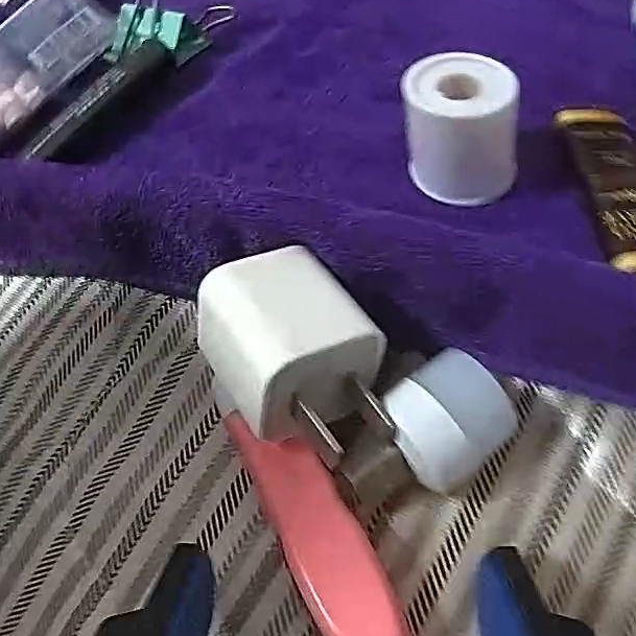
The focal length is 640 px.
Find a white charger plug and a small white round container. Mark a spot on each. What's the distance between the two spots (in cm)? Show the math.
White charger plug: at (288, 344), depth ≈ 11.5 cm
Small white round container: at (453, 418), depth ≈ 12.1 cm
Offset across the image ≈ 3.4 cm
Depth offset = 12.1 − 11.5 = 0.6 cm
Total distance = √(offset across the image² + depth offset²) = √(3.4² + 0.6²) = 3.5 cm
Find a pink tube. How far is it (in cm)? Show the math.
Pixel: (335, 564)
Edges: (297, 586), (373, 549)
Span in pixels = √((373 − 297)² + (586 − 549)²) = 85 px
True span ≈ 1.6 cm
Distance = focal length × true span ÷ span in pixels = 640 × 1.6 ÷ 85 = 12.0 cm
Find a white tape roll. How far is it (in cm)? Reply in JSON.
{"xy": [457, 131], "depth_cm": 14.3}
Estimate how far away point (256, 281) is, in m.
0.12
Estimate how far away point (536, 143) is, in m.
0.17
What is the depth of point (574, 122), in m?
0.16
